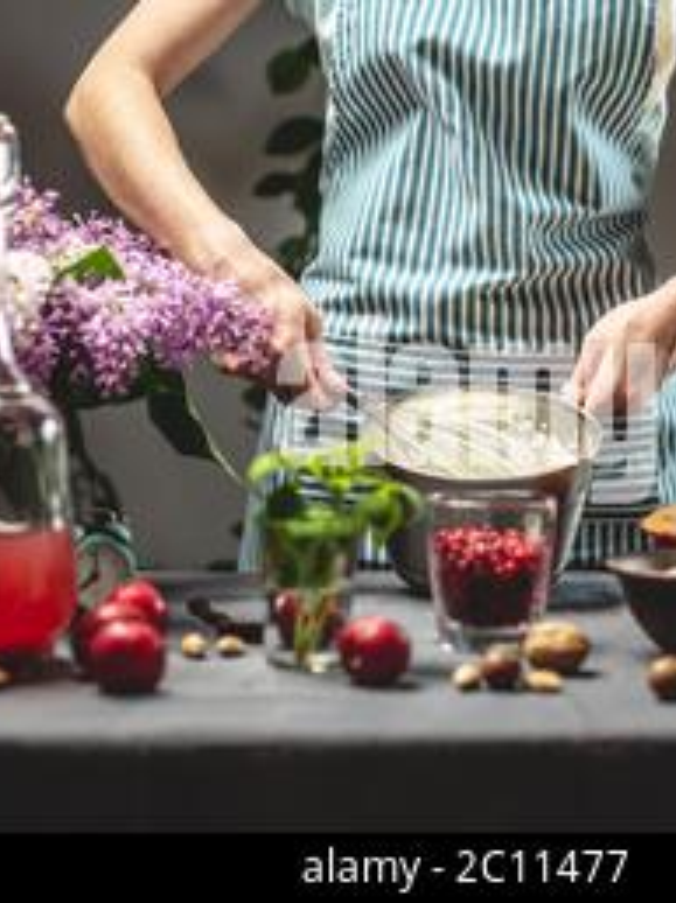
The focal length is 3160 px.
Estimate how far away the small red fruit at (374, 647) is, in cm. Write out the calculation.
Endpoints: (336, 651), (411, 651)
Physical size ≈ 4.0 cm
Apparent size = 411 − 336 = 75 px
Depth = focal length × physical size ÷ apparent size = 3160 × 4.0 ÷ 75 = 168.5 cm
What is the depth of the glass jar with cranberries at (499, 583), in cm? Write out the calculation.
Endpoints: (476, 494), (476, 653)
Physical size ≈ 9.0 cm
Apparent size = 653 − 494 = 159 px
Depth = focal length × physical size ÷ apparent size = 3160 × 9.0 ÷ 159 = 178.9 cm
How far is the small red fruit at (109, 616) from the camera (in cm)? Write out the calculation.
Endpoints: (76, 661), (145, 613)
Physical size ≈ 4.6 cm
Apparent size = √((145 − 76)² + (661 − 613)²) = 84 px
Depth = focal length × physical size ÷ apparent size = 3160 × 4.6 ÷ 84 = 173.0 cm
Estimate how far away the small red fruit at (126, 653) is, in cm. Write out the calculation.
Endpoints: (86, 656), (167, 656)
Physical size ≈ 4.3 cm
Apparent size = 167 − 86 = 81 px
Depth = focal length × physical size ÷ apparent size = 3160 × 4.3 ÷ 81 = 167.8 cm
